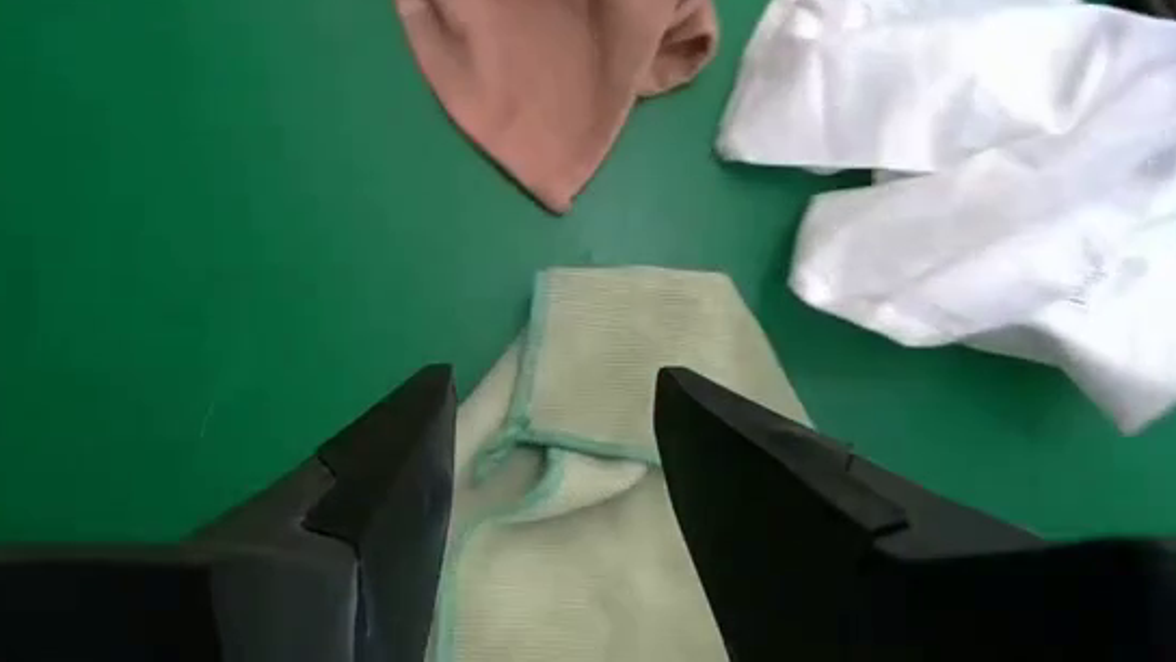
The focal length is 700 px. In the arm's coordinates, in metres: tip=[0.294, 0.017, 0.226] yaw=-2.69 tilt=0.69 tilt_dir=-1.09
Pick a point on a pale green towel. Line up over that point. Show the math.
Pale green towel: pixel (599, 468)
Going straight down, the gripper lands at: (535, 470)
Gap right in the image ≈ 0.025 m
Gap up in the image ≈ 0.000 m
Image right, in the arm's axes = (cos(yaw), sin(yaw)) = (cos(-2.69), sin(-2.69)) = (-0.900, -0.436)
Image up, in the arm's axes = (-sin(yaw), cos(yaw)) = (0.436, -0.900)
Move = gap right × image right + gap up × image up = 0.025 × (-0.900, -0.436) + 0.000 × (0.436, -0.900) = (-0.023, -0.011) m
Goal = tip + move = (0.294, 0.017) + (-0.023, -0.011) = (0.271, 0.006) m
Length of the move = √((-0.023)² + (-0.011)²) = 0.025 m
Lined up before the move (within 0.02 m)? 0.025 ≥ 0.02, so no
